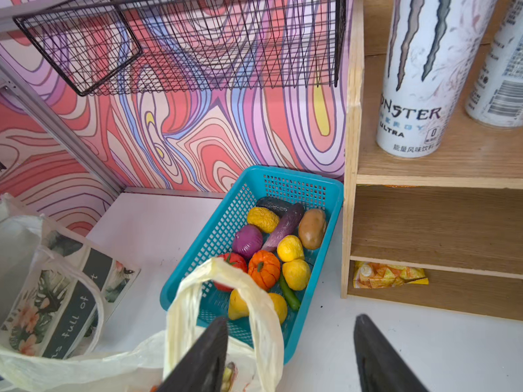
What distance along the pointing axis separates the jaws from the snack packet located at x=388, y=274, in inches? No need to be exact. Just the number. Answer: 10
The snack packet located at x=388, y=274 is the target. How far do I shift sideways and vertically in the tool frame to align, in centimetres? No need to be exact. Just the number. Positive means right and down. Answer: [19, 22]
